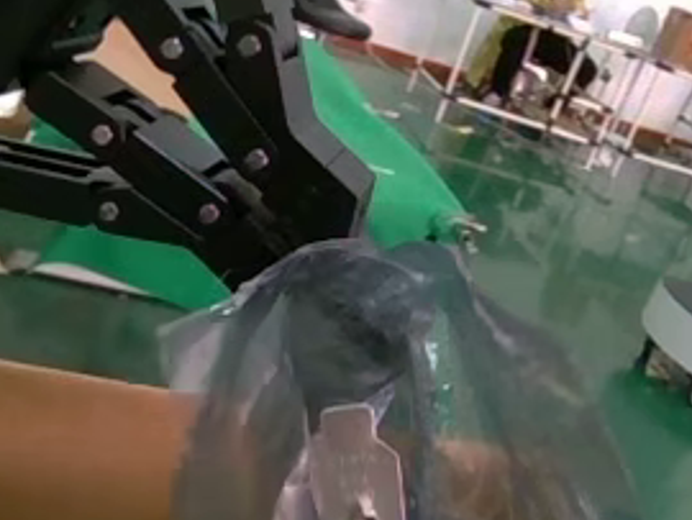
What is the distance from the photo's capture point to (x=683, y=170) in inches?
227.17

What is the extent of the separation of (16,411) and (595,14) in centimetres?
628.5

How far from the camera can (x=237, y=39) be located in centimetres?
19.9

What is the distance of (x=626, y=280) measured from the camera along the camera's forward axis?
4080 mm

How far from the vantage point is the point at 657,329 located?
10.246ft

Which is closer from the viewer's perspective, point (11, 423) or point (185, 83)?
point (185, 83)

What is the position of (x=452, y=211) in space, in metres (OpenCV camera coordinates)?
(0.149, -0.066, 1.422)

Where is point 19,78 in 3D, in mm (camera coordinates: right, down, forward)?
(-67, -37, 209)

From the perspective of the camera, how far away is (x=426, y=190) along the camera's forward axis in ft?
4.782

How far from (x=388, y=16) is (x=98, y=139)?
6.134 meters

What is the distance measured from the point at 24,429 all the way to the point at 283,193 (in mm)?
275

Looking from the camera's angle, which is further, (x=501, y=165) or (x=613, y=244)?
(x=501, y=165)

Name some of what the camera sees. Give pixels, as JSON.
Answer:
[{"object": "packaging", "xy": [385, 500]}]

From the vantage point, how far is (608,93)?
603.5 centimetres

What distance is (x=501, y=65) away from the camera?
5.889 m

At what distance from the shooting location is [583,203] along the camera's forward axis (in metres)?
4.994

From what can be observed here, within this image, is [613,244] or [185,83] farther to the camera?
[613,244]

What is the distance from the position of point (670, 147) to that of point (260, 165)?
6258 mm
